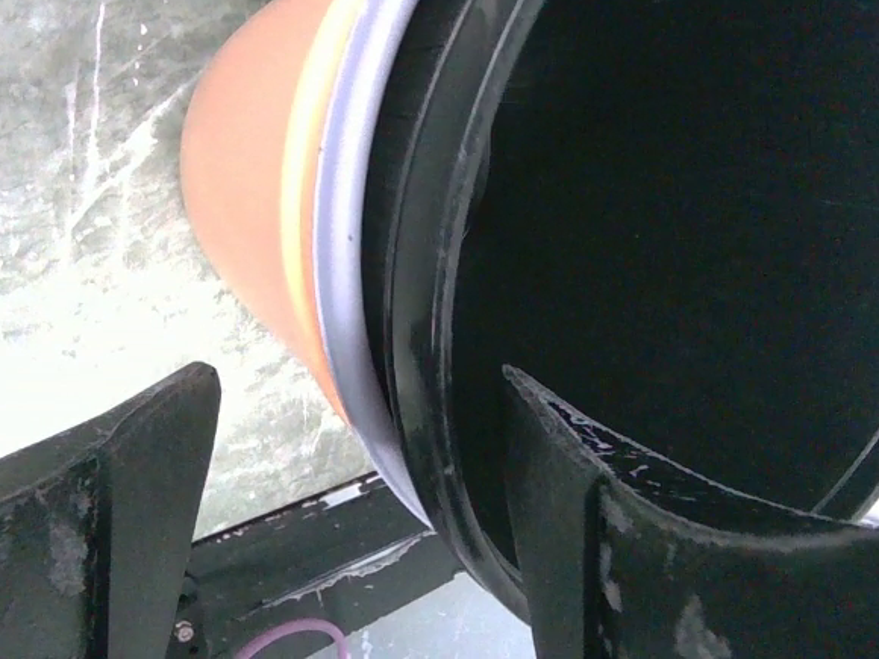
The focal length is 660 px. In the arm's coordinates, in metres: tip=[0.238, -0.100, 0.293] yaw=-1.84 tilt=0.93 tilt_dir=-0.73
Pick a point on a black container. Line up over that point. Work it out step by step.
Black container: at (725, 205)
Where the gripper would land: (353, 376)
Gap right in the image ≈ 0.183 m
Gap up in the image ≈ 0.047 m
Image right, in the arm's axes = (cos(yaw), sin(yaw)) = (cos(-1.84), sin(-1.84)) = (-0.266, -0.964)
Image up, in the arm's axes = (-sin(yaw), cos(yaw)) = (0.964, -0.266)
Move = gap right × image right + gap up × image up = 0.183 × (-0.266, -0.964) + 0.047 × (0.964, -0.266) = (-0.003, -0.189) m
New position = tip + move = (0.238, -0.100) + (-0.003, -0.189) = (0.235, -0.289) m
Length of the move = √((-0.003)² + (-0.189)²) = 0.189 m
Lined up before the move (within 0.02 m)? 0.189 ≥ 0.02, so no
